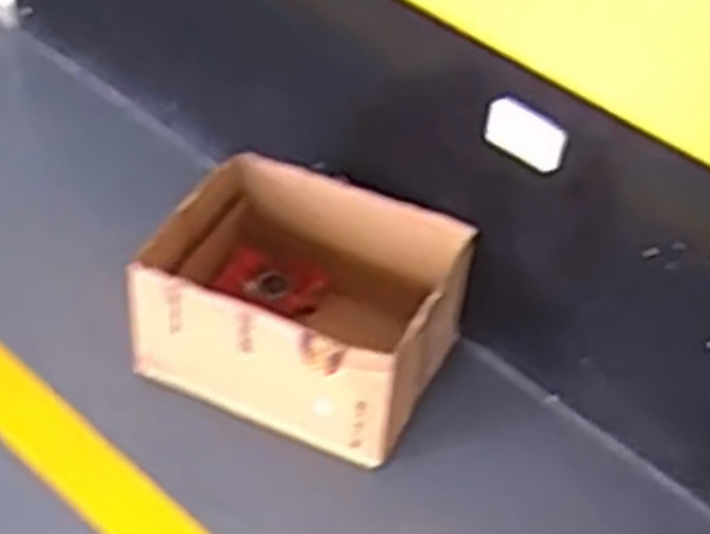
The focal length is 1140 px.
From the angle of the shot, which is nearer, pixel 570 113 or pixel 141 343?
pixel 570 113

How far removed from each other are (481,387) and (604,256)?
35.0cm

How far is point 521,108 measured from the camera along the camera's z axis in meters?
1.677

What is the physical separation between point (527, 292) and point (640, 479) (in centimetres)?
34.4

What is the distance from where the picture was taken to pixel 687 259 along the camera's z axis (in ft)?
5.479

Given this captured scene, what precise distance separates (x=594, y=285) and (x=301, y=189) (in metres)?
0.538

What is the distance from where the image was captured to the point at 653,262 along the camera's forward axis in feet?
5.568

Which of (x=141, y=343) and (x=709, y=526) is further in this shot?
(x=141, y=343)

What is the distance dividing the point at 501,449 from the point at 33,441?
85.0cm

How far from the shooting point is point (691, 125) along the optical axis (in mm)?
1903

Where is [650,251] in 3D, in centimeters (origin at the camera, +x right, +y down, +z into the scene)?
(44.1, -2.3, 168.7)

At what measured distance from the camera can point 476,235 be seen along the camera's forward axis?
73.87 inches

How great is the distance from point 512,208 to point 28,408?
3.139ft

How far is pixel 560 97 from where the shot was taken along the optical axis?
5.620 feet

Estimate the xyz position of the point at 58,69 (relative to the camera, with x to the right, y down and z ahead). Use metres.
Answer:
(-0.659, -0.439, 2.568)

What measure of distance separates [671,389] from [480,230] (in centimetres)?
40.0

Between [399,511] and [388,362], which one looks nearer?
[388,362]

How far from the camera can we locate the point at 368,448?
5.913ft

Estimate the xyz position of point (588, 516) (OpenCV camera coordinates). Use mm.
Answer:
(356, 380, 1734)

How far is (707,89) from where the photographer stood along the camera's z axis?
1853 millimetres

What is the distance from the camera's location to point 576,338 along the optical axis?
1.833 m
